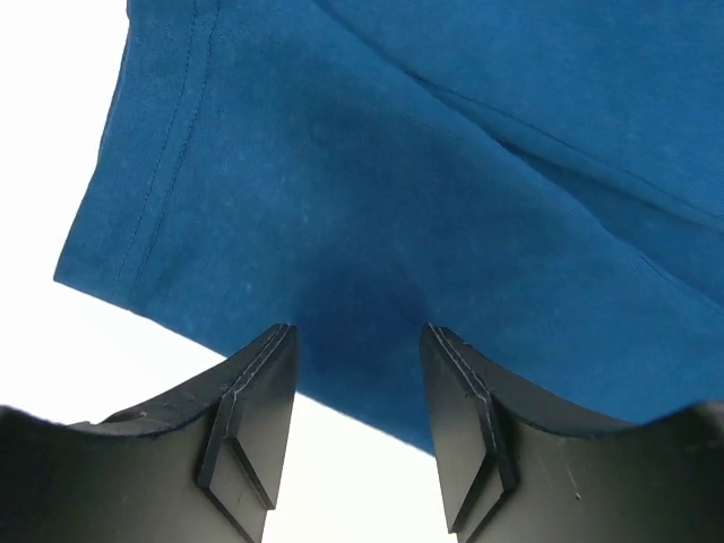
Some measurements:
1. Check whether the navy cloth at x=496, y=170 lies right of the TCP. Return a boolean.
True
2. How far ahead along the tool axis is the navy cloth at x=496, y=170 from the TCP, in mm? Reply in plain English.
Measured along the approach axis, the fingertips are short of the navy cloth at x=496, y=170 by 25 millimetres.
